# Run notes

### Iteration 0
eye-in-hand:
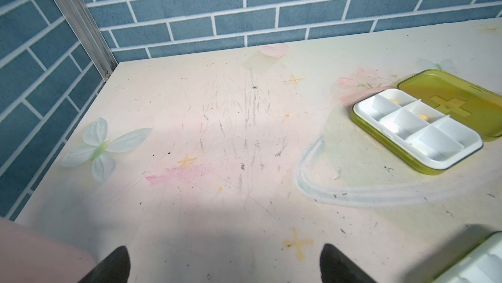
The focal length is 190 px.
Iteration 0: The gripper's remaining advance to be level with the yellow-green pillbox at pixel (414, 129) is 0.120 m.

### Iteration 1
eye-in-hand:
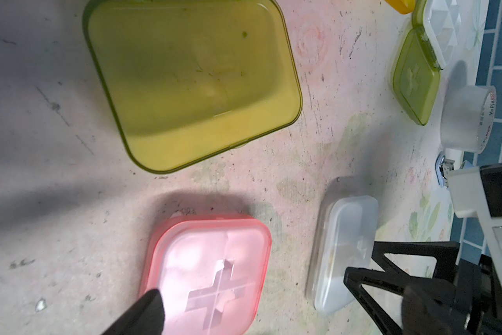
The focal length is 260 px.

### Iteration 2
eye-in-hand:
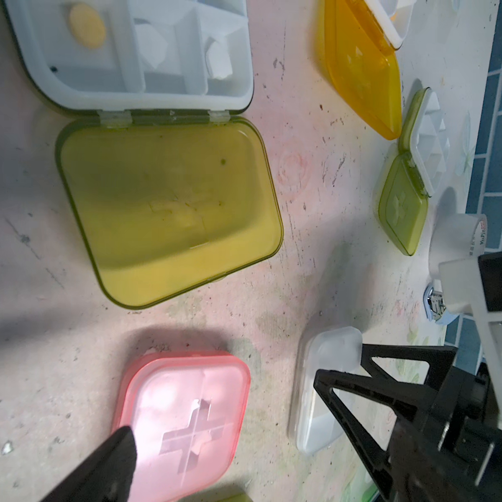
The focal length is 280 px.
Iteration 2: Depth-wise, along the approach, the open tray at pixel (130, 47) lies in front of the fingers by 0.064 m.

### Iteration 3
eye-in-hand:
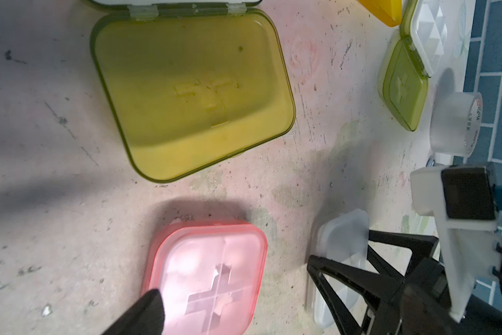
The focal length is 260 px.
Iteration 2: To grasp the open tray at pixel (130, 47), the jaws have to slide left.

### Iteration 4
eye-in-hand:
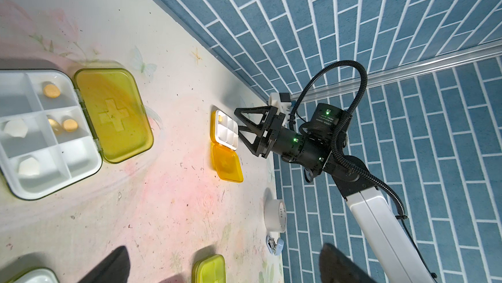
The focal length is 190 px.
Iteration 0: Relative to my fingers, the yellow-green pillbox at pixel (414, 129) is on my right.

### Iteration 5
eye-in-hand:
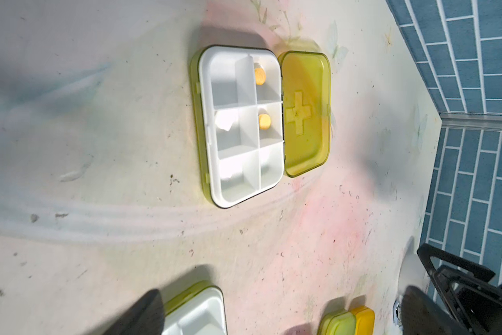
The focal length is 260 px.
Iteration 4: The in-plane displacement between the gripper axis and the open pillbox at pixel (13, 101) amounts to 0.171 m left and 0.042 m up.
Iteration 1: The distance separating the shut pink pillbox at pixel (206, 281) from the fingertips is 0.063 m.
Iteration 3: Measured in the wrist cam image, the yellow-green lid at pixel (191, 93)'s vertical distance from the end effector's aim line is 0.046 m up.
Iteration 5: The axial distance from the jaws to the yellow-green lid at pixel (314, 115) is 0.181 m.
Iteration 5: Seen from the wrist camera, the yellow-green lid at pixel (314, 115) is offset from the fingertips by 0.032 m right.
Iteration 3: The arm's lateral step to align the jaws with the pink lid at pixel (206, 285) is 0.043 m left.
